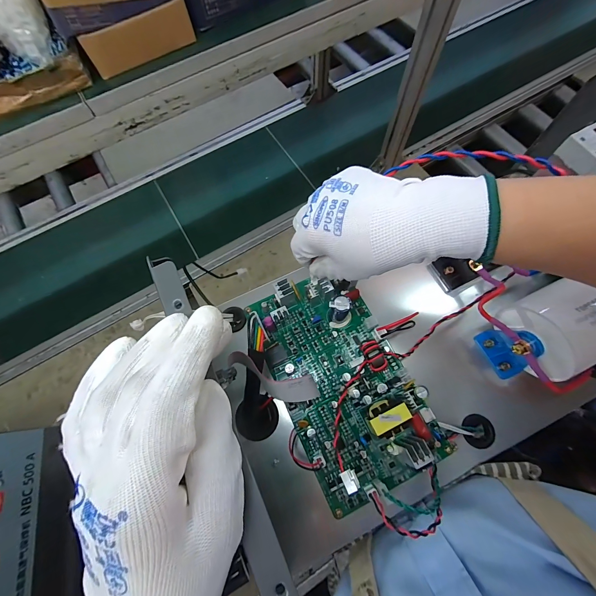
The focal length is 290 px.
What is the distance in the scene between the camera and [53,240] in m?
0.812

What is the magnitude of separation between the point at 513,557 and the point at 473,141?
1.022 metres

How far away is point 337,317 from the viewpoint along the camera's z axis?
0.937ft

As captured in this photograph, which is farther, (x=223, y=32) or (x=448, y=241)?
(x=223, y=32)

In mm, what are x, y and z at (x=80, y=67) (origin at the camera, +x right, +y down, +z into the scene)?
(-255, -270, 334)

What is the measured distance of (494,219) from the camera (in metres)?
0.164

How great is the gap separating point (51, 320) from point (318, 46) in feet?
2.858

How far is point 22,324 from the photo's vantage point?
0.702 metres

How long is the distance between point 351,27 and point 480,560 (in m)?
0.664

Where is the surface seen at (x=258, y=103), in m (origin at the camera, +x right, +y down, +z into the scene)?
(-0.135, -0.670, 0.984)

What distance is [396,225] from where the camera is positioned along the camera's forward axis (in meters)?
0.186

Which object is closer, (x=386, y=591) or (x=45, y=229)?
(x=386, y=591)

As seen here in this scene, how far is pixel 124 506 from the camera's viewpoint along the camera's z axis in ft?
0.334

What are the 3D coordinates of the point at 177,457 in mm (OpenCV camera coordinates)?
(-48, 63, 113)

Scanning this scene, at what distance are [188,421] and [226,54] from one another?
1.554ft

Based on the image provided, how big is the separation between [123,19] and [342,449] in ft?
1.682

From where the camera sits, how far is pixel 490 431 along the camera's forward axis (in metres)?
0.275

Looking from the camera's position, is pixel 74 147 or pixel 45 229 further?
pixel 45 229

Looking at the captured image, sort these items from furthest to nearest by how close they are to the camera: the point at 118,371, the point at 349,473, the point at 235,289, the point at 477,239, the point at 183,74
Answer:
the point at 235,289 > the point at 183,74 > the point at 349,473 > the point at 477,239 > the point at 118,371

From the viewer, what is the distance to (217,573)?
120mm

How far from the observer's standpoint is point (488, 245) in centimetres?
17.1

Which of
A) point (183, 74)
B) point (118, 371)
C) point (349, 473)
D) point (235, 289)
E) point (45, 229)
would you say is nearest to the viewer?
point (118, 371)

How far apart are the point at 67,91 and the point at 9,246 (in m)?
0.673
